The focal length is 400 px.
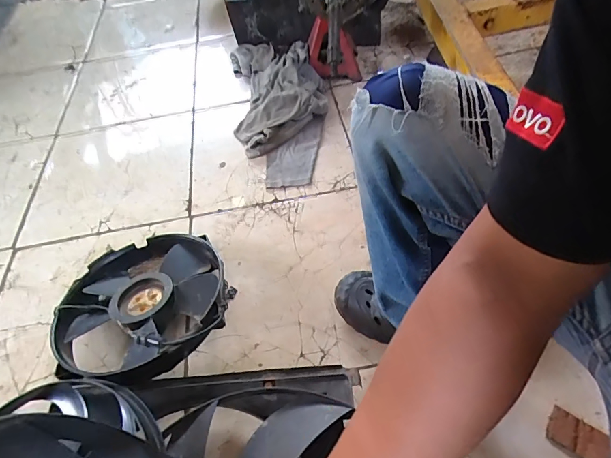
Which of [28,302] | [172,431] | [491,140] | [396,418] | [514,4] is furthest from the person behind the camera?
[514,4]

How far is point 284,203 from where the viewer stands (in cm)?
87.8

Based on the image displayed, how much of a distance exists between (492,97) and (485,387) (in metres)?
0.267

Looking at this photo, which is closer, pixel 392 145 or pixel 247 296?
pixel 392 145

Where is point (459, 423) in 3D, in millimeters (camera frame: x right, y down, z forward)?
(98, 125, 254)

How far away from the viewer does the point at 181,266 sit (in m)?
0.738

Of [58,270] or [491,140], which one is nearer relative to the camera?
[491,140]

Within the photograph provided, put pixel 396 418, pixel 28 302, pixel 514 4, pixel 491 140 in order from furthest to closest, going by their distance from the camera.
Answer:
pixel 514 4 → pixel 28 302 → pixel 491 140 → pixel 396 418

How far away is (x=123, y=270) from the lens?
2.569 ft

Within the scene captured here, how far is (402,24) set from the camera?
3.749 ft

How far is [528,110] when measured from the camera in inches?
9.46

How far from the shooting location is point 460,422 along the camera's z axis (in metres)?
0.254

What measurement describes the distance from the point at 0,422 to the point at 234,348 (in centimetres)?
41.0

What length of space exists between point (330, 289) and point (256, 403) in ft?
0.804

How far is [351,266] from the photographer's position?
77.0cm

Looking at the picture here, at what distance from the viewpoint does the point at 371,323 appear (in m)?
0.651

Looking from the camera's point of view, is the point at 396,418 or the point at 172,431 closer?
the point at 396,418

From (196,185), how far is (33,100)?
0.629 m

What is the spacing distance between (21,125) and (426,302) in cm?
120.7

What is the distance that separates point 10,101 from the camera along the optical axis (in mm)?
1112

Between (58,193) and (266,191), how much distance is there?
1.602ft

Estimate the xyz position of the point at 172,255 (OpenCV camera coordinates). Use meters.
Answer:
(-0.248, 0.049, 0.741)

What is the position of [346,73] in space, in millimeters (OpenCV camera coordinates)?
(109, -415, 1060)
